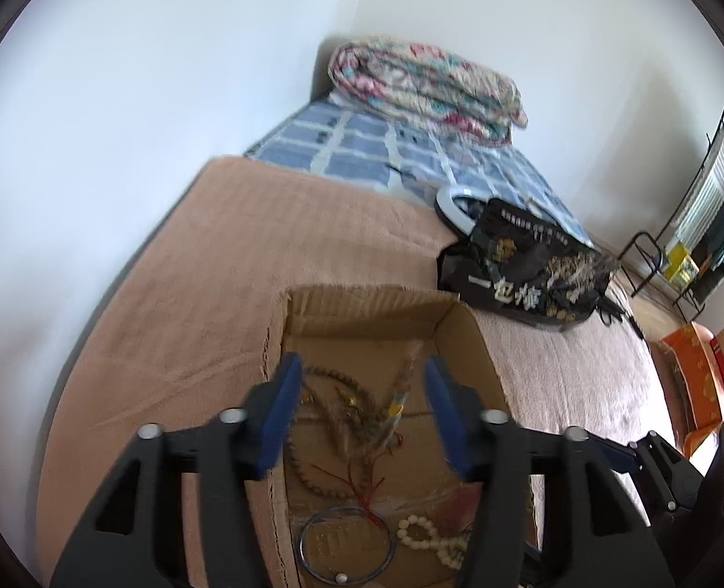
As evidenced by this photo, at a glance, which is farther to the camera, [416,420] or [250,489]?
[416,420]

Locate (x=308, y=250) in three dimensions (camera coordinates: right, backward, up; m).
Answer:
(-0.064, -0.342, 0.052)

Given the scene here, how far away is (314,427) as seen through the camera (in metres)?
0.211

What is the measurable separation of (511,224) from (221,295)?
30.7 cm

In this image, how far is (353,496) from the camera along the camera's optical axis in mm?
181

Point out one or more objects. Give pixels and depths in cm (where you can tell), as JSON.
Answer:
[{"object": "folded floral quilt", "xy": [427, 92], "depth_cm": 81.6}, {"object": "wire bangle", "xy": [346, 546]}, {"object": "brown wooden bead string", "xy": [356, 413]}, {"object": "open cardboard box", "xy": [474, 333], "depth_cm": 24.3}]

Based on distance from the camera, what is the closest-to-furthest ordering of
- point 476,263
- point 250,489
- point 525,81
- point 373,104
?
point 250,489
point 476,263
point 373,104
point 525,81

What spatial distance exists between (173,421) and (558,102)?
1.881 meters

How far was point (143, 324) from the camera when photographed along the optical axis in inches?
8.69

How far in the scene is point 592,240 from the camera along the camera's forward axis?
65.60 inches

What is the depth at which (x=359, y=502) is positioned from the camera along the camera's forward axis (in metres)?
0.178

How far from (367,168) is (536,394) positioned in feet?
1.649

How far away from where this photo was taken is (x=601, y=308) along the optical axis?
0.449 metres

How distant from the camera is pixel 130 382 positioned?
184mm

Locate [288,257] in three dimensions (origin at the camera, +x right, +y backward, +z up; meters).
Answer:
(-0.085, -0.327, 0.042)

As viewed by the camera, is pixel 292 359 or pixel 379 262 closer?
pixel 292 359

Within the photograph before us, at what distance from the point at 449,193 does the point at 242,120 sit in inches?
16.63

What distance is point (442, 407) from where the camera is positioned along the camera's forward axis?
0.300 ft
